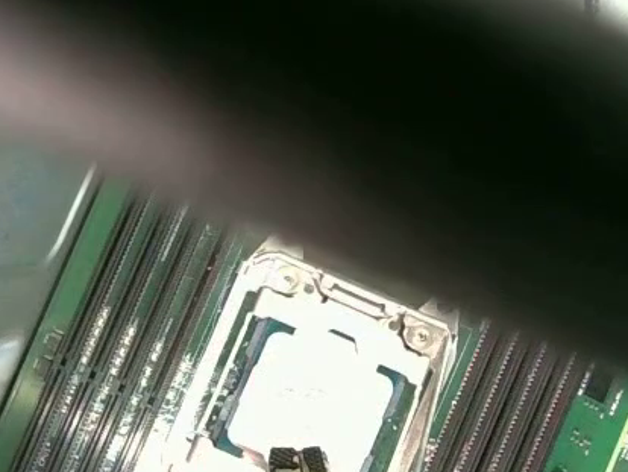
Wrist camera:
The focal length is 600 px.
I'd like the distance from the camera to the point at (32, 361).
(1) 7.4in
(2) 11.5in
(1) 7.4in
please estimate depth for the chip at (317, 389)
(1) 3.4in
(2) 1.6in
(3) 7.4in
(3) 7.4in
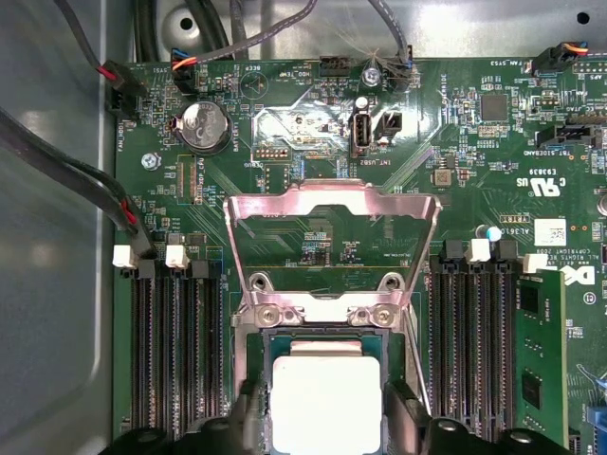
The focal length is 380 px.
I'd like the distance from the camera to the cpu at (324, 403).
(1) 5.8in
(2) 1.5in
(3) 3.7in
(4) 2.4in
(1) 5.8in
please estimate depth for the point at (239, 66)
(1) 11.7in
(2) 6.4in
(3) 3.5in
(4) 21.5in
(2) 6.4in
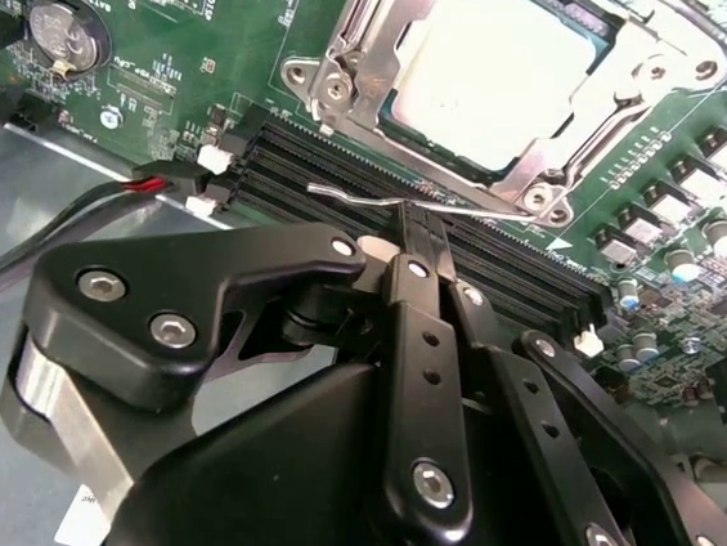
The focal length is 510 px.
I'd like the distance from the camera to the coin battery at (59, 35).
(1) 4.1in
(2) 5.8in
(2) 5.8in
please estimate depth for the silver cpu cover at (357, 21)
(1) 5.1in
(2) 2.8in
(1) 5.1in
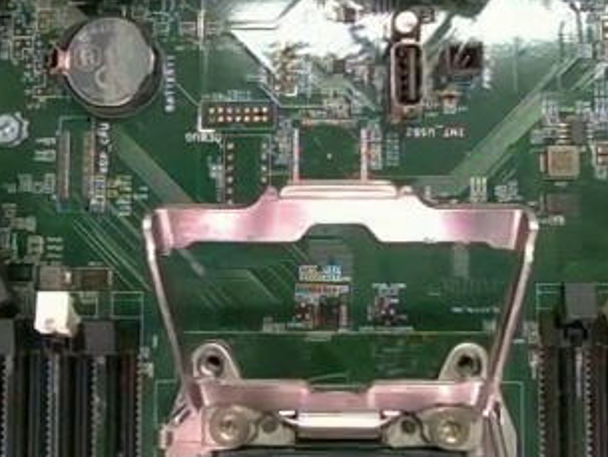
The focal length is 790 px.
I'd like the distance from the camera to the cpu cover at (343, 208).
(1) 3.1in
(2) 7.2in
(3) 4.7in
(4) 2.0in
(3) 4.7in
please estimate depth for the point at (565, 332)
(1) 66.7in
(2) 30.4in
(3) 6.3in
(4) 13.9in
(3) 6.3in
